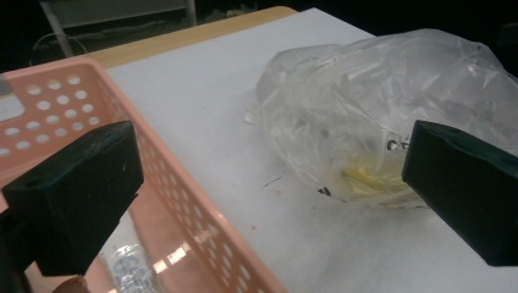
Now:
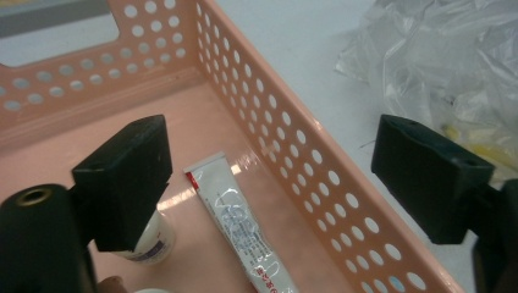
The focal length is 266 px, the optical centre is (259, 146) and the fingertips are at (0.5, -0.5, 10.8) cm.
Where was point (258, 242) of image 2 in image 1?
[148, 288]
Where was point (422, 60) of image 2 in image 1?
[296, 104]
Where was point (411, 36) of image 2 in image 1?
[284, 86]
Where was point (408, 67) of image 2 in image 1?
[288, 111]
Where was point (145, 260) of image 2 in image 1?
out of view
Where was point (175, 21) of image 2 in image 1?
[82, 94]
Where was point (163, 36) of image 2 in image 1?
[71, 107]
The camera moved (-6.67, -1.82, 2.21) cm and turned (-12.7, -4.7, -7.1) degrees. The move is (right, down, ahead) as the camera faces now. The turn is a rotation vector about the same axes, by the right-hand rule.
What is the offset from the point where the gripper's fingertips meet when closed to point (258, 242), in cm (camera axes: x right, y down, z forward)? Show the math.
Same point in image 1: (148, 288)
Lens distortion: small
Corrected for the turn = (148, 288) rotated by (12.7, 4.7, 7.1) degrees = (169, 205)
Shift in x = 169 - 258 = -89 px
Pixels from centre = 169 - 259 = -90 px
Depth = (focal length × move right - pixels from centre × move ahead) / shift = (266 × (-6.67) - (-90) × 2.21) / (-89) = (-1774.22 - (-198.9)) / (-89) = -1575.32 / (-89) = 17.7 cm
Right of the camera = (x - centre x) × depth / focal length = (258 - 259) × 17.7 / 266 = -0.1 cm
Down from the camera = (y - centre y) × depth / focal length = (242 - 146) × 17.7 / 266 = 6.4 cm
Offset = (right, down, depth) - fingertips = (-0.1, 6.4, 17.7) - (0.5, -0.5, 10.8) = (-0.6, 6.9, 6.9) cm
If I closed now, would that point be between the fingertips? no
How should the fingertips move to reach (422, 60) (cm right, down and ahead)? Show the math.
Same point in image 1: (296, 104)
Lens distortion: small
Corrected for the turn = (296, 104) rotated by (12.7, 4.7, 7.1) degrees = (331, 46)
Shift in x = 331 - 422 = -91 px
Pixels from centre = 331 - 259 = 72 px
Depth = (focal length × move right - pixels from centre × move ahead) / shift = (266 × (-6.67) - 72 × 2.21) / (-91) = (-1774.22 - 159.12) / (-91) = -1933.34 / (-91) = 21.2 cm
Right of the camera ≈ 13.1 cm
Down from the camera ≈ -7.0 cm
Offset = (right, down, depth) - fingertips = (13.1, -7.0, 21.2) - (0.5, -0.5, 10.8) = (12.6, -6.5, 10.4) cm
If I closed now, would that point be between the fingertips? no
